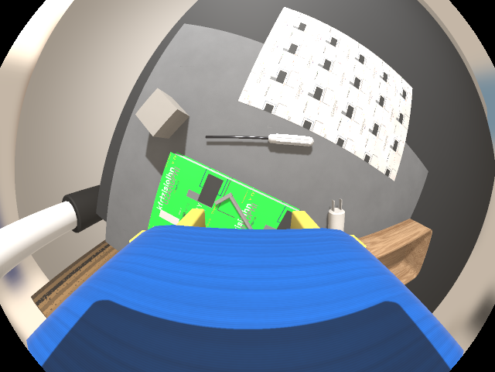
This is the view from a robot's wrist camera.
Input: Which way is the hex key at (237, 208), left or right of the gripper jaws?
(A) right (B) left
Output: (B)
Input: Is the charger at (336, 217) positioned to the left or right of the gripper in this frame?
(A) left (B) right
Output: (B)
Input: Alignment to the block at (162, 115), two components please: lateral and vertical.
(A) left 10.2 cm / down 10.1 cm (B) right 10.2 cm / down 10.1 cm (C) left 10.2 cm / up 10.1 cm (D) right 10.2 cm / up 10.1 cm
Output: (C)
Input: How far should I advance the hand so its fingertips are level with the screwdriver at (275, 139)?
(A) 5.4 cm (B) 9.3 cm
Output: (B)
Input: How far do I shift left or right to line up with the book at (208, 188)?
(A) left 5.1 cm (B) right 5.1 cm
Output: (A)
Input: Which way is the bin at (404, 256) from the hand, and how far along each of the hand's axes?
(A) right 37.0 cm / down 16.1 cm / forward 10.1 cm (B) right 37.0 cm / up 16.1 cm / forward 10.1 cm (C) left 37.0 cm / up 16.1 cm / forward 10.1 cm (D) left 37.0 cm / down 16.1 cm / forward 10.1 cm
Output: (A)
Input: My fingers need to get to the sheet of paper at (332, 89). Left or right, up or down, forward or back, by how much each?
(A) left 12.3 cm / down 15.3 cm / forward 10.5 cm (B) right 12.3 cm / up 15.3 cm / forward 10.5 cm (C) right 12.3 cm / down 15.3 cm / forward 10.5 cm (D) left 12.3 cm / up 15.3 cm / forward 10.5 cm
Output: (B)
